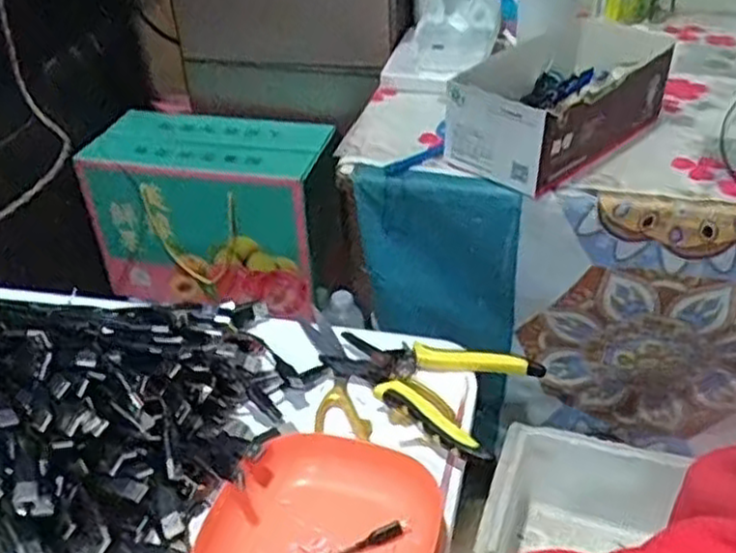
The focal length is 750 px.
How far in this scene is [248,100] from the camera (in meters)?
1.06

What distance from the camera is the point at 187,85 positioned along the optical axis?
1099mm

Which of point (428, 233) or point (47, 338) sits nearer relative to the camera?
point (47, 338)

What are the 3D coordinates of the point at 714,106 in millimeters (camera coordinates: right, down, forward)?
(409, -200, 892)

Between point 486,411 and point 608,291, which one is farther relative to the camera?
point 486,411

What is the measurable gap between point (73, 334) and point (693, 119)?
71.2 centimetres

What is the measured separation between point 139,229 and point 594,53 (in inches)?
24.98

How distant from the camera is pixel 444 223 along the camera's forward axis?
816mm

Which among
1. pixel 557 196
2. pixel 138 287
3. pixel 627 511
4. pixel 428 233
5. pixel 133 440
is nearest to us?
pixel 133 440

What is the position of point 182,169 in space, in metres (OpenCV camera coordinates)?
(-0.237, -0.136, 0.960)

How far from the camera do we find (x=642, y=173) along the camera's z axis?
802 millimetres

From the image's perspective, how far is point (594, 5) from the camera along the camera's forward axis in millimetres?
1047

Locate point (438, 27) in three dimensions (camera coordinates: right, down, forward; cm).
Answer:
(8.5, -30.2, 91.5)

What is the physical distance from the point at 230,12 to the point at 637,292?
60.6 centimetres

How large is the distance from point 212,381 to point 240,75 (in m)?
0.59

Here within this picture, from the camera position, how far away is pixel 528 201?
760 millimetres

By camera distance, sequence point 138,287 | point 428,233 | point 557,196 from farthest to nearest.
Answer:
point 138,287 → point 428,233 → point 557,196

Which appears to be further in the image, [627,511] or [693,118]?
[627,511]

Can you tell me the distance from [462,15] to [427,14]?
42 millimetres

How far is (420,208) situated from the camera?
80.9cm

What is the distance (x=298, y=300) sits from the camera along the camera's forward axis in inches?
41.29

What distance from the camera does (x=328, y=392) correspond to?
0.56m

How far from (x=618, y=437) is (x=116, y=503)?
2.292ft
